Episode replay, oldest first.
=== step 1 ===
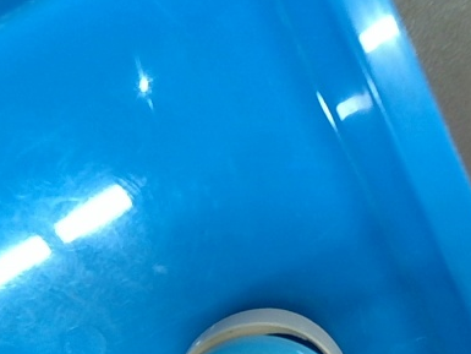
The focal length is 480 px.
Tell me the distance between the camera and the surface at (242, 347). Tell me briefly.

Maybe 130 mm.

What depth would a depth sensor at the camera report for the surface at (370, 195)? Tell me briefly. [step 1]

Roughly 148 mm.

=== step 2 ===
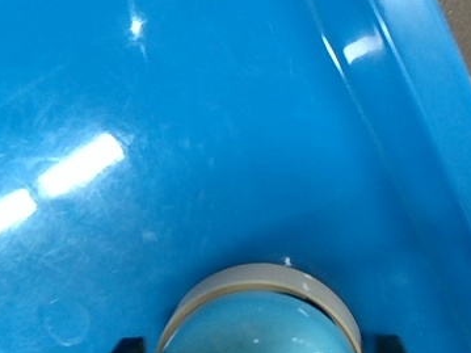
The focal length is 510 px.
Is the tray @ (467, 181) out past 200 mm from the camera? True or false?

False

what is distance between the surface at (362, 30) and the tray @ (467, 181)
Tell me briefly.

Around 45 mm, point to point.

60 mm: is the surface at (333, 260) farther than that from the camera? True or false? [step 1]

True

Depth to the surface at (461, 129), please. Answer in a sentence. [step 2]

I'd say 115 mm.

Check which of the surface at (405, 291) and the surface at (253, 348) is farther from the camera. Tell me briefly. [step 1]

The surface at (405, 291), I'd say.

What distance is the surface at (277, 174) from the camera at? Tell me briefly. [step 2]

Approximately 150 mm.

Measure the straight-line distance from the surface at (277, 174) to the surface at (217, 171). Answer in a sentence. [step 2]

It's about 18 mm.

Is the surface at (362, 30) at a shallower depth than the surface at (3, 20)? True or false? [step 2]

True

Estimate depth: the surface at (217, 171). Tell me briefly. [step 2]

153 mm, roughly.

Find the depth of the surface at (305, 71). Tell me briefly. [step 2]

Close to 143 mm.

